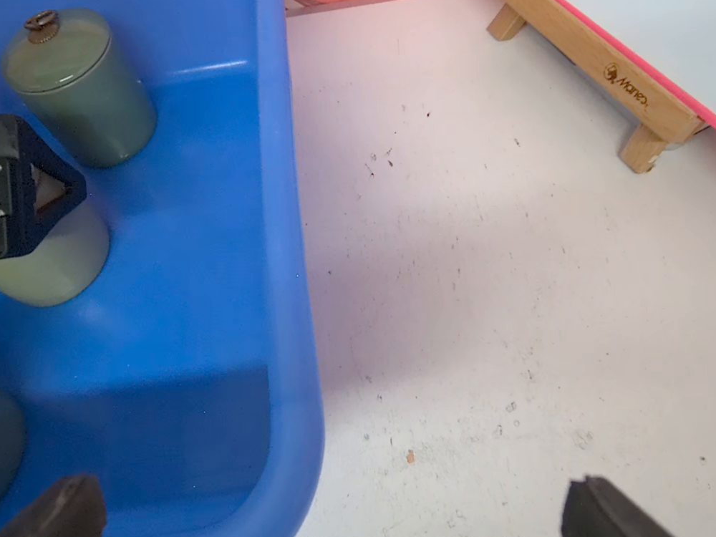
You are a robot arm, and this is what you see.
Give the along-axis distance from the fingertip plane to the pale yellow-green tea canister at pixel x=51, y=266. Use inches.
8.4 in

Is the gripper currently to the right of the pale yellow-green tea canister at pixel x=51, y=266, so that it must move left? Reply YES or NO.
YES

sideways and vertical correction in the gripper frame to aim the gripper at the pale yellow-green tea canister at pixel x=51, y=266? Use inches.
left by 7.7 in, then down by 2.9 in

